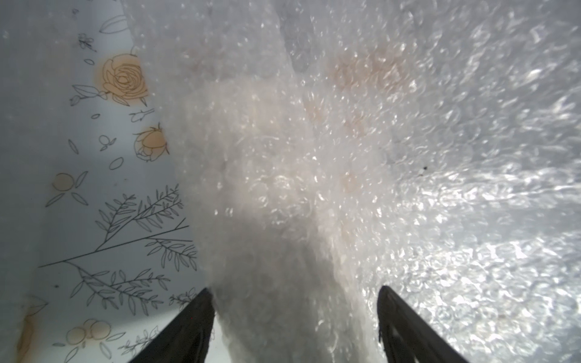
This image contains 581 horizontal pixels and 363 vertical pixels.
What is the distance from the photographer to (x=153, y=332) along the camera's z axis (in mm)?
117

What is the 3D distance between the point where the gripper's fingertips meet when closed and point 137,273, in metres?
0.09

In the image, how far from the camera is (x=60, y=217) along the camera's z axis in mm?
109

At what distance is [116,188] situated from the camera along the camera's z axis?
0.12 meters

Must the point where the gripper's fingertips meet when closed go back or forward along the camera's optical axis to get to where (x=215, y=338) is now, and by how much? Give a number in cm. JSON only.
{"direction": "forward", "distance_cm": 2.9}

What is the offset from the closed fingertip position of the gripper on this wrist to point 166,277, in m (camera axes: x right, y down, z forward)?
(-0.075, 0.003, 0.025)

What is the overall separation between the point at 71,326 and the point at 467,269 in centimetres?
22.0

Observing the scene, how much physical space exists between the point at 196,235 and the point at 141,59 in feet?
0.35

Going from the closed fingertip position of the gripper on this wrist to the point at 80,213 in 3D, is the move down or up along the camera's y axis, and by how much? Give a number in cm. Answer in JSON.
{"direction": "up", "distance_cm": 3.3}

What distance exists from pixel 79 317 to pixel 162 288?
4.0 centimetres

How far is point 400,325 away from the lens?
0.07 m

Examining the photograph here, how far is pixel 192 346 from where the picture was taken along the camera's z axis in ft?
0.27

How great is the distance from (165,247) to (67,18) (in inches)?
5.31

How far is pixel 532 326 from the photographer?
11.8 centimetres

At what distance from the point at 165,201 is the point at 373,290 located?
5.44 inches

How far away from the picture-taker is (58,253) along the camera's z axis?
108 mm

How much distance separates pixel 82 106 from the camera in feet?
0.38

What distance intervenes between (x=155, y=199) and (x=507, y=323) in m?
0.22

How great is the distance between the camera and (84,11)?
11.9cm

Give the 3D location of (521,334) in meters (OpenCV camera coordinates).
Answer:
(0.133, 0.084, 0.118)

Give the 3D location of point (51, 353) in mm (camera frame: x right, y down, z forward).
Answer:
(-124, 83, 104)

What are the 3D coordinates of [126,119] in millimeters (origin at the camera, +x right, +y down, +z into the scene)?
(-99, -34, 120)
